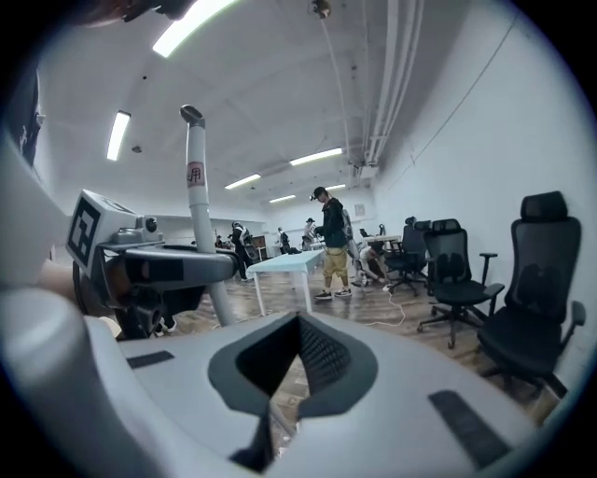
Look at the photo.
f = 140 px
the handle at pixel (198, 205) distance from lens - 0.13 meters.
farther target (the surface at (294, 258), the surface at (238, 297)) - The surface at (238, 297).
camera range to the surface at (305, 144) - 3.37 meters.
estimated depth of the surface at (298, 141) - 3.24 meters.
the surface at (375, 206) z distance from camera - 5.54 meters.
